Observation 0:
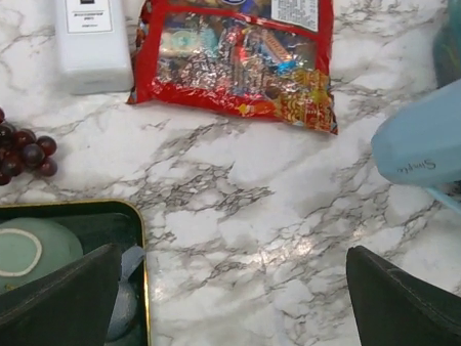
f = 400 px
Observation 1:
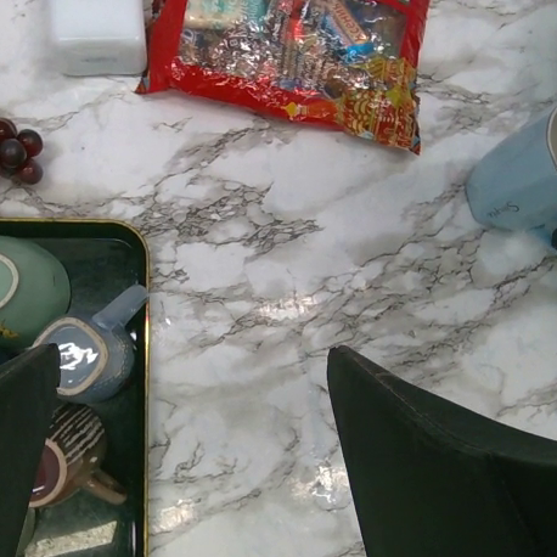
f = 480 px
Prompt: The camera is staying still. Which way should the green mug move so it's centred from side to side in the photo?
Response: right

